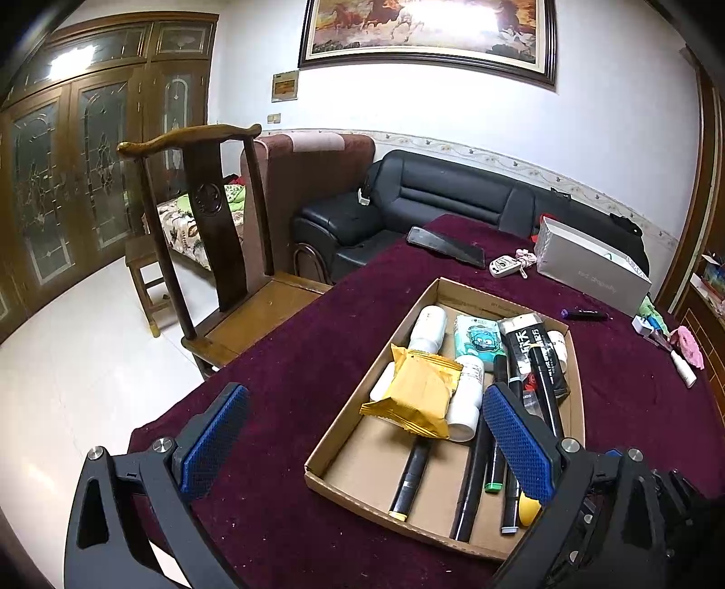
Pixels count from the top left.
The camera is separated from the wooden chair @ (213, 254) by 625 millimetres.
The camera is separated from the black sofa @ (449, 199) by 1434 millimetres.
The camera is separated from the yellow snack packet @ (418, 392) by 185 millimetres.
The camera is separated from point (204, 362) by 652 millimetres.
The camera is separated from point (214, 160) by 556 millimetres.
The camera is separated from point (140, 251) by 1014 millimetres.
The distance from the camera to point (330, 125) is 1771 millimetres.
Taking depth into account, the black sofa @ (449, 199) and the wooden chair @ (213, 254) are 1276 millimetres apart.
